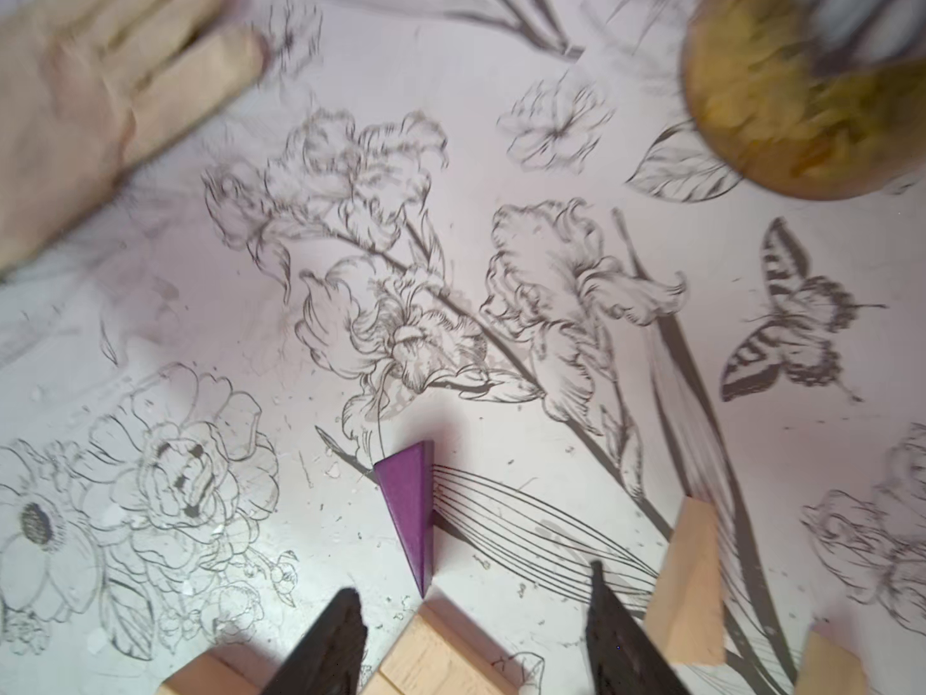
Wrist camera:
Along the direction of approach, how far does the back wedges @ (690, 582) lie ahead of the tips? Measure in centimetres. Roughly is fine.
Approximately 6 cm.
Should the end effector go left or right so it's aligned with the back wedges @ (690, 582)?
Right.
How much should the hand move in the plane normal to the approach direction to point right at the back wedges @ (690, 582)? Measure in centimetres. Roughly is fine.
9 cm to the right / 7 cm down.
